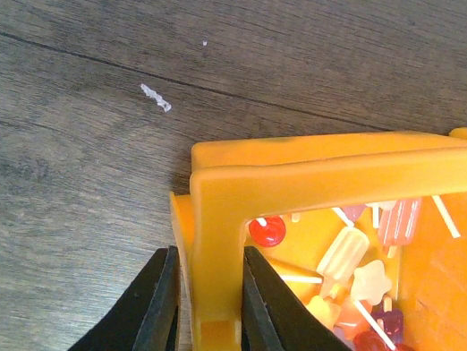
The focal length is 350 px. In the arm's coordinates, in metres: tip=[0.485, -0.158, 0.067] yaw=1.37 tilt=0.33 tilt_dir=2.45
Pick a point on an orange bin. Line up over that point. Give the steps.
Orange bin: at (243, 181)
Spot straight below the gripper: (207, 266)
Error right in the picture ~ 0.005 m
Error up in the picture ~ 0.029 m
Picture right, in the arm's axes = (cos(yaw), sin(yaw)) = (cos(1.37), sin(1.37)) = (0.199, 0.980)
Picture up, in the arm's axes = (-sin(yaw), cos(yaw)) = (-0.980, 0.199)
Move = error right * picture right + error up * picture up = 0.005 * (0.199, 0.980) + 0.029 * (-0.980, 0.199) = (-0.027, 0.011) m
New position = tip + move = (0.485, -0.158) + (-0.027, 0.011) = (0.458, -0.147) m
Distance to move = sqrt((-0.027)**2 + 0.011**2) = 0.029 m
Lined up before moving (within 0.02 m)? 0.029 >= 0.02, so no
